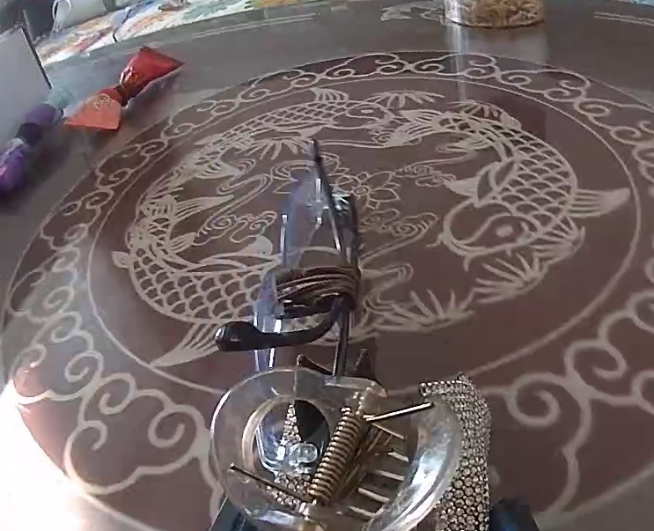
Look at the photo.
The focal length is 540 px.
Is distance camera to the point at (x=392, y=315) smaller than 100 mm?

no

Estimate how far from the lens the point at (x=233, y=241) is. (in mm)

~230 mm

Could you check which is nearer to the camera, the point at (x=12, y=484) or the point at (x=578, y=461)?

the point at (x=578, y=461)

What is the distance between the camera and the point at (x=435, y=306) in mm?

~178 mm

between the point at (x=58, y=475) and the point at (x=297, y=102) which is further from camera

the point at (x=297, y=102)

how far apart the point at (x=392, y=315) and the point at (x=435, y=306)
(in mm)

~15 mm

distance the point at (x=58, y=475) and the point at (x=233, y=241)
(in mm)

~118 mm

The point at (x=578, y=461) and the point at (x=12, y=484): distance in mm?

~188 mm

